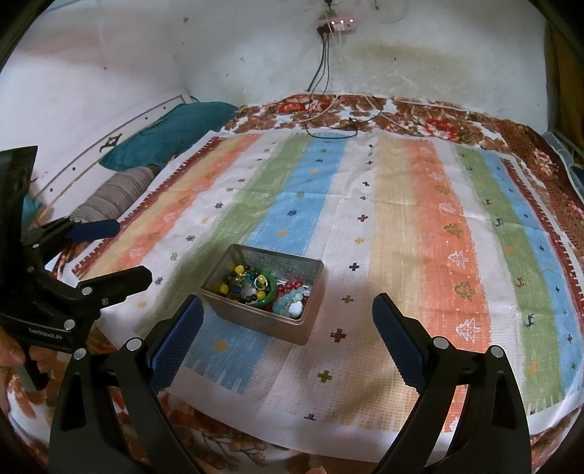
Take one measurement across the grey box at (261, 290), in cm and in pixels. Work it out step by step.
Actual size ≈ 10.9 cm
Edge pixels: (249, 328), (275, 251)
Size in pixels = √((275 − 249)² + (328 − 251)²) = 81 px
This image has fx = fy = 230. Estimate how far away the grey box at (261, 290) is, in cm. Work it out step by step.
Distance = focal length × actual size / size in pixels = 230 × 10.9 / 81 = 31.0 cm
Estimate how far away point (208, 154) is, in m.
0.791
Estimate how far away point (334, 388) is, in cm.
20.8
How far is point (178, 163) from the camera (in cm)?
76.8
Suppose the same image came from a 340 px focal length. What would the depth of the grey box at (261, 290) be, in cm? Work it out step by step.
Distance = focal length × actual size / size in pixels = 340 × 10.9 / 81 = 45.8 cm
